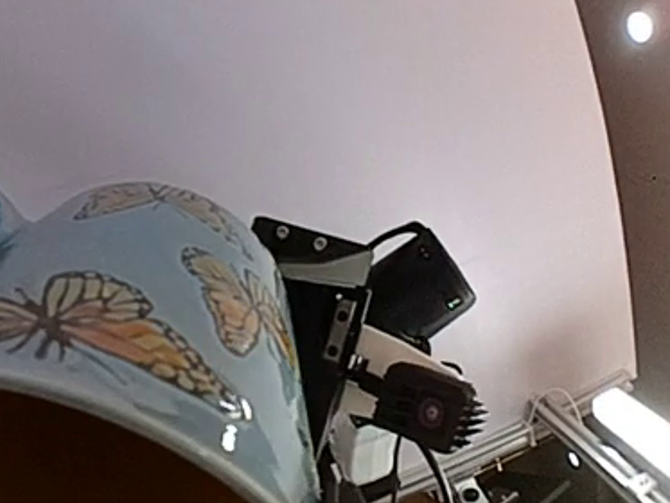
Prompt: Work out how far point (243, 331) is from the camera's viewpoint. Give it in cm. Tell me briefly.
Response: It's 10.0 centimetres away.

Prompt: What is the depth value of point (489, 184) in cm? Tell me briefly.
Response: 80.5 centimetres from the camera.

Prompt: How far is point (209, 304) from where the picture was taken in cm? Tell me briefly.
Response: Maybe 9.9 centimetres.

Prompt: what is distance of point (590, 282) to the camera
Give it in cm. Tell me briefly.
Response: Approximately 88.3 centimetres.

